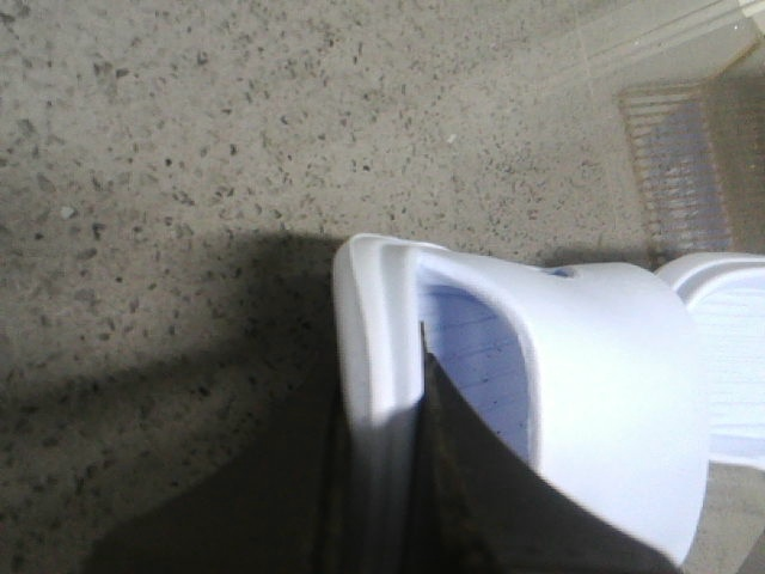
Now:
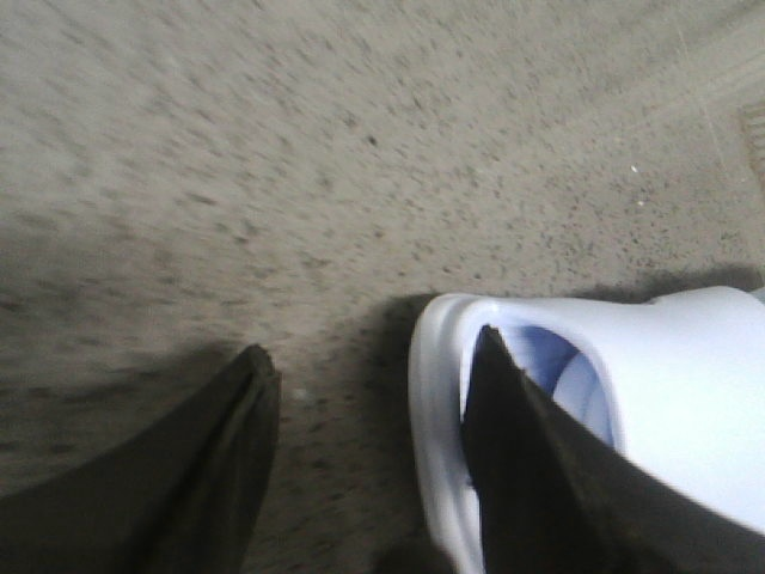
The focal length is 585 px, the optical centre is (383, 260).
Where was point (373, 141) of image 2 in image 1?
out of view
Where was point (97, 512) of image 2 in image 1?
on the gripper
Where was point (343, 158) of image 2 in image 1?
out of view
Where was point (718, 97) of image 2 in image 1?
[603, 72]
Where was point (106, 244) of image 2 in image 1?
out of view
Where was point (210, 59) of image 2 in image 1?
out of view
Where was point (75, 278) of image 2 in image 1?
out of view
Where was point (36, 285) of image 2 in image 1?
out of view
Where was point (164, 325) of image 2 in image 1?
out of view
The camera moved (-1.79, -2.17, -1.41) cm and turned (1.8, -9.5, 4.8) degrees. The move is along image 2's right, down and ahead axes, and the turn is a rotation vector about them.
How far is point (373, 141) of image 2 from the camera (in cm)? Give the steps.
In image 1: out of view, so can't triangulate
Depth by eye ≈ 18.2 cm
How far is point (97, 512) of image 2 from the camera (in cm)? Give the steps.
In image 1: it moves with the camera, so can't triangulate
Depth by eye ≈ 6.3 cm
